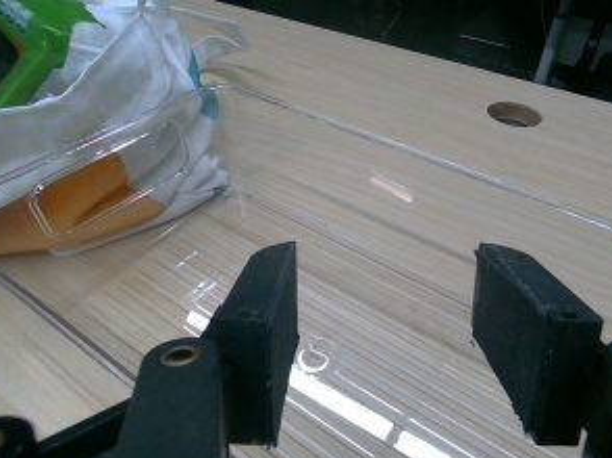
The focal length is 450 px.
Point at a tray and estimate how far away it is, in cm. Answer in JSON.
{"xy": [402, 427], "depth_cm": 19.6}
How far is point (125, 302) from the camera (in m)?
0.241
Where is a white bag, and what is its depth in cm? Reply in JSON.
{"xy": [130, 71], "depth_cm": 22.7}
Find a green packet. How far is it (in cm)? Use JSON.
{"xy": [7, 34], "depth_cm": 25.6}
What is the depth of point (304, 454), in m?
0.186
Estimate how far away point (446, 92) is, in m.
0.442
